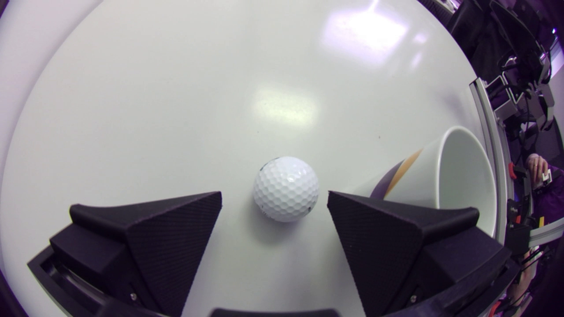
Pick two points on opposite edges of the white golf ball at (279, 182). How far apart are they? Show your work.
Real size ≈ 3.9 cm
Edges: (263, 166), (309, 212)
Size in the image = √((309 - 263)² + (212 - 166)²) = 65 px
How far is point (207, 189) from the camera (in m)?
0.145
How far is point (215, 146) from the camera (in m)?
0.157
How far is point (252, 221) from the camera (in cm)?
14.1
